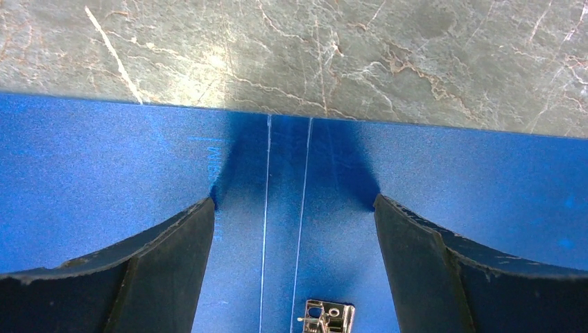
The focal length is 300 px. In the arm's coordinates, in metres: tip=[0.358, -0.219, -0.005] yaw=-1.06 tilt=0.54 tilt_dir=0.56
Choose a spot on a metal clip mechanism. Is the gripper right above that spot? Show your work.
Metal clip mechanism: at (329, 316)
Going straight down, the gripper lands at: (294, 204)
Gap right in the image ≈ 0.019 m
Gap up in the image ≈ -0.067 m
Image right, in the arm's axes = (cos(yaw), sin(yaw)) = (cos(-1.06), sin(-1.06)) = (0.489, -0.872)
Image up, in the arm's axes = (-sin(yaw), cos(yaw)) = (0.872, 0.489)
Move = gap right * image right + gap up * image up = 0.019 * (0.489, -0.872) + (-0.067) * (0.872, 0.489) = (-0.049, -0.049) m
New position = tip + move = (0.358, -0.219) + (-0.049, -0.049) = (0.309, -0.268) m
Length of the move = sqrt((-0.049)^2 + (-0.049)^2) = 0.069 m
Lined up (within 0.02 m)? 0.069 >= 0.02, so no
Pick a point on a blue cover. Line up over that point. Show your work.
Blue cover: at (109, 164)
Going straight down, the gripper lands at: (294, 204)
Gap right in the image ≈ -0.087 m
Gap up in the image ≈ 0.022 m
Image right, in the arm's axes = (cos(yaw), sin(yaw)) = (cos(-1.06), sin(-1.06)) = (0.489, -0.872)
Image up, in the arm's axes = (-sin(yaw), cos(yaw)) = (0.872, 0.489)
Move = gap right * image right + gap up * image up = -0.087 * (0.489, -0.872) + 0.022 * (0.872, 0.489) = (-0.023, 0.087) m
New position = tip + move = (0.358, -0.219) + (-0.023, 0.087) = (0.335, -0.132) m
Length of the move = sqrt((-0.023)^2 + 0.087^2) = 0.090 m
Lined up already (within 0.02 m)? 0.090 >= 0.02, so no
